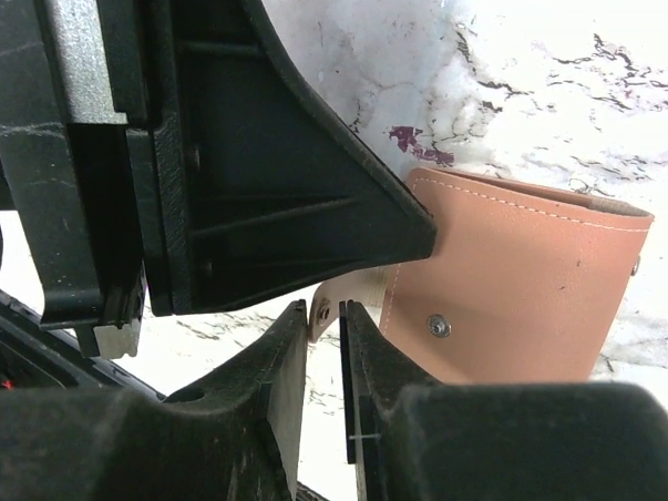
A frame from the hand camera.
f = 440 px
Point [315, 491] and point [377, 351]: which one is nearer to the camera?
Point [377, 351]
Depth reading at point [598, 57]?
Around 0.125 m
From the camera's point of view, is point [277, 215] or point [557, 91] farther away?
Point [557, 91]
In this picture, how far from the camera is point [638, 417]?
Around 0.030 m
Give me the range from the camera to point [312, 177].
Around 0.114 m
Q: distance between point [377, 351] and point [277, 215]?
Around 0.042 m
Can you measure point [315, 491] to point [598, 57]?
Around 0.253 m
